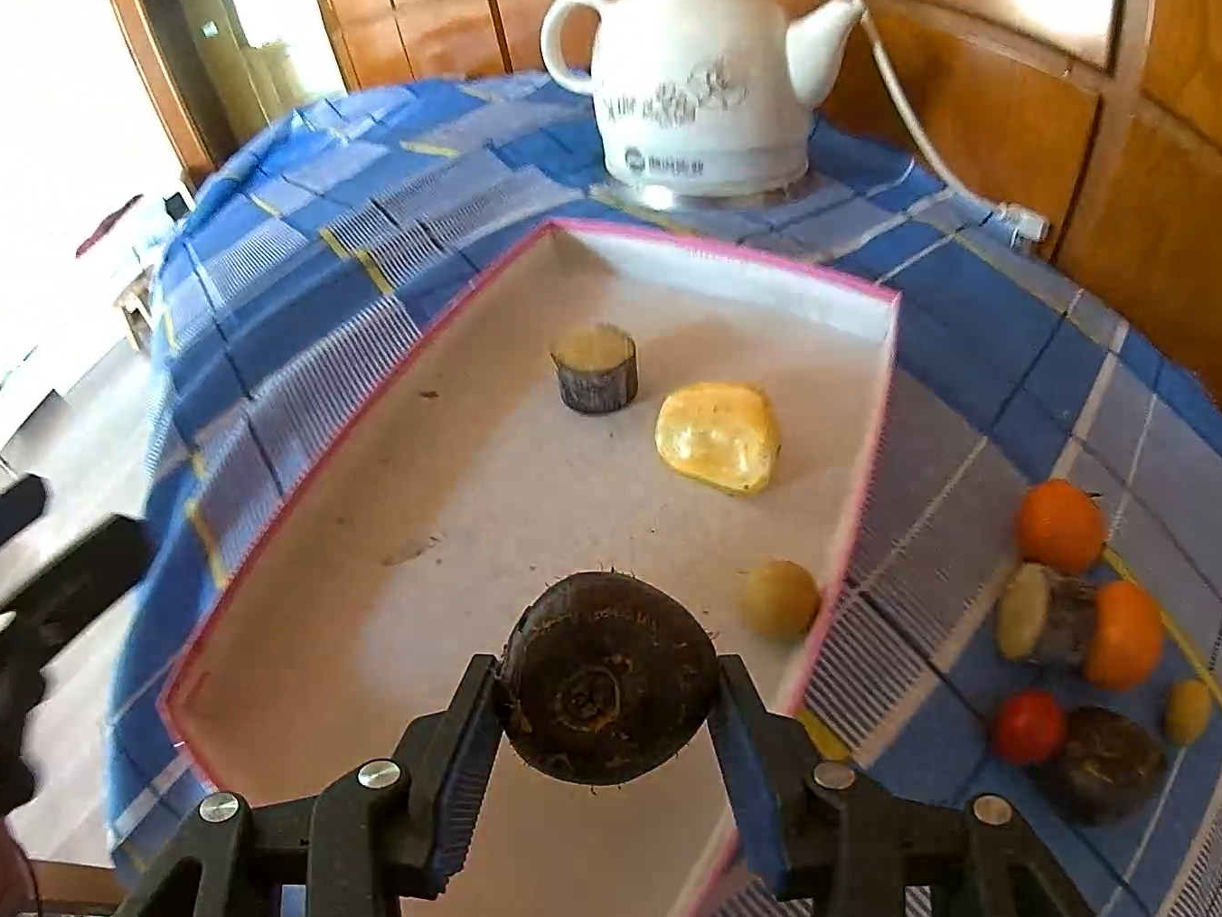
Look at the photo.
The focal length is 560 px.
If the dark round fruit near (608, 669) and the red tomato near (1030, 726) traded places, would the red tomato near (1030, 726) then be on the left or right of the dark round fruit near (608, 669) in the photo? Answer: Left
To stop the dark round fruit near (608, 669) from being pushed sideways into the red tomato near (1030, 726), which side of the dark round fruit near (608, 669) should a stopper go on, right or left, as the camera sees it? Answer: Right
